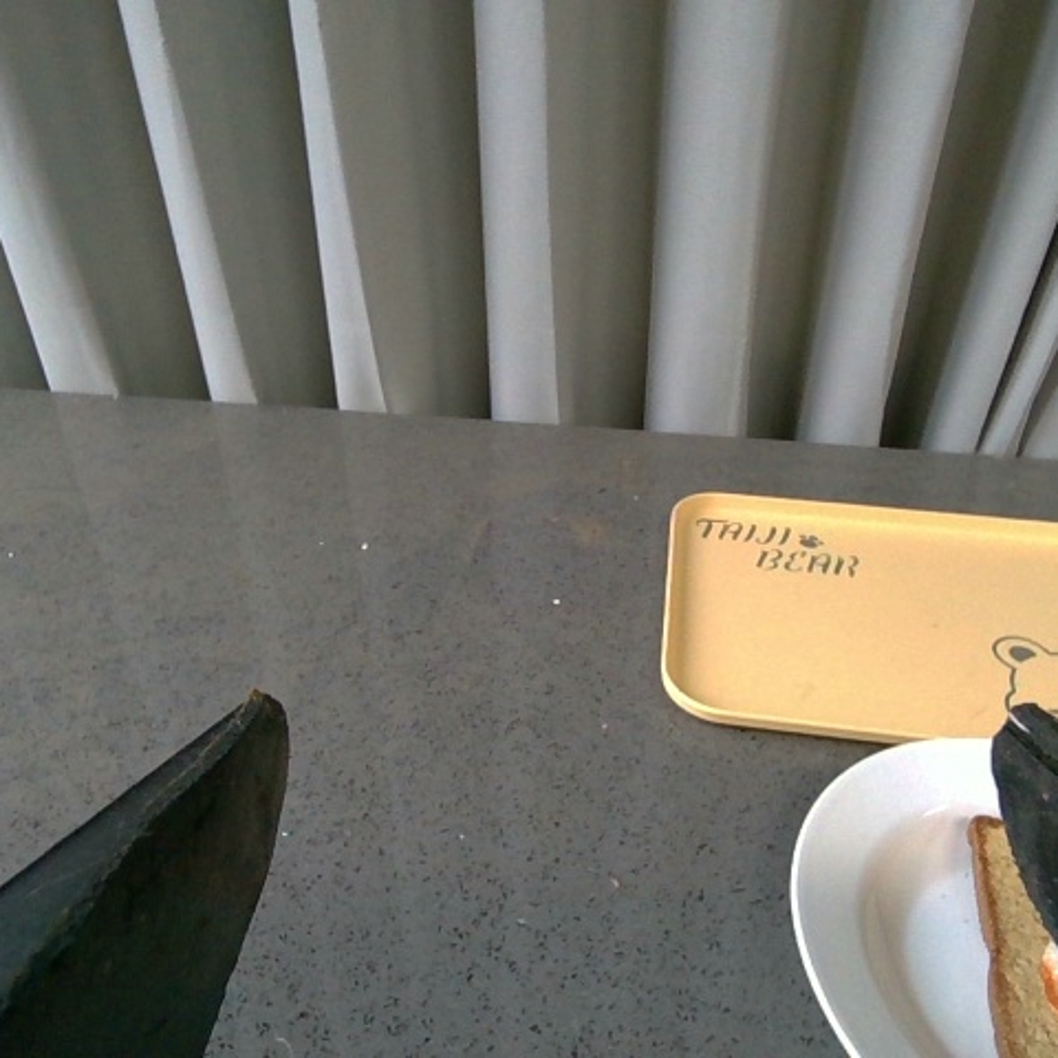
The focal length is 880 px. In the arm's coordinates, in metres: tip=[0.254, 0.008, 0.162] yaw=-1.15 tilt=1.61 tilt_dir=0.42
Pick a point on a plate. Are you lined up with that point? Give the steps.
Plate: at (884, 880)
Going straight down, the gripper lands: below the image
Error right in the image ≈ 0.133 m
Error up in the image ≈ 0.168 m
Image right, in the arm's axes = (cos(yaw), sin(yaw)) = (cos(-1.15), sin(-1.15)) = (0.408, -0.913)
Image up, in the arm's axes = (-sin(yaw), cos(yaw)) = (0.913, 0.408)
Move = error right × image right + error up × image up = 0.133 × (0.408, -0.913) + 0.168 × (0.913, 0.408) = (0.208, -0.053) m
New position = tip + move = (0.254, 0.008) + (0.208, -0.053) = (0.462, -0.045) m
Distance to move = √(0.208² + (-0.053)²) = 0.215 m
Lined up (within 0.02 m)? 0.215 ≥ 0.02, so no
